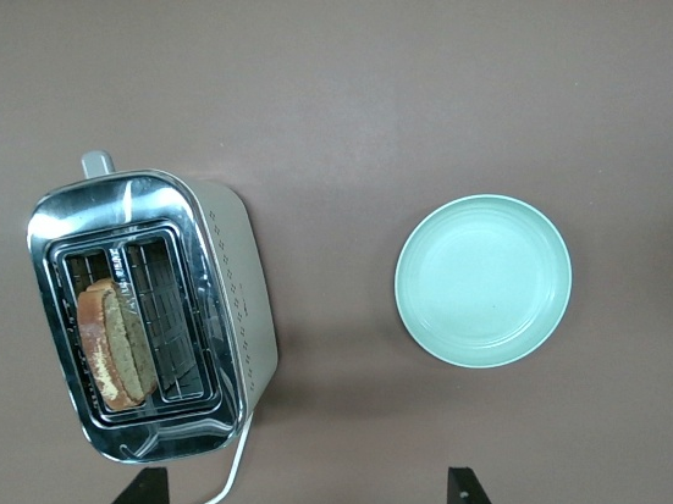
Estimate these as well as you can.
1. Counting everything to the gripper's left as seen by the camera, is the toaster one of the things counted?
yes
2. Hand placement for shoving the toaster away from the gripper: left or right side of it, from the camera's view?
right
